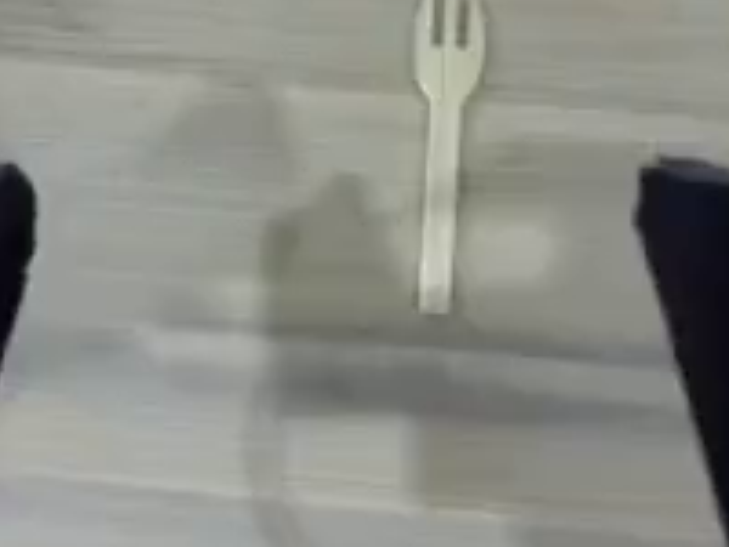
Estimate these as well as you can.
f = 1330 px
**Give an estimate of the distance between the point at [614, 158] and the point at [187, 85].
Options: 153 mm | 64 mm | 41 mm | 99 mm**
153 mm

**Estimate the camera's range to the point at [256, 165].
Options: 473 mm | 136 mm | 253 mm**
473 mm

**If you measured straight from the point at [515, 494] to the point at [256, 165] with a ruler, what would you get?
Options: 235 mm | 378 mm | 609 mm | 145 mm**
145 mm

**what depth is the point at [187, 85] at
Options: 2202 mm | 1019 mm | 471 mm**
471 mm

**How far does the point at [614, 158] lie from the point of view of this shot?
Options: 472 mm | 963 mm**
472 mm

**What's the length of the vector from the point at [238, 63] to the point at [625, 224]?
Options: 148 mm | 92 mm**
148 mm

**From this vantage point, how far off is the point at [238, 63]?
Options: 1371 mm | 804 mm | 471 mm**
471 mm

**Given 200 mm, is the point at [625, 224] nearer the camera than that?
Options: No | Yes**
No

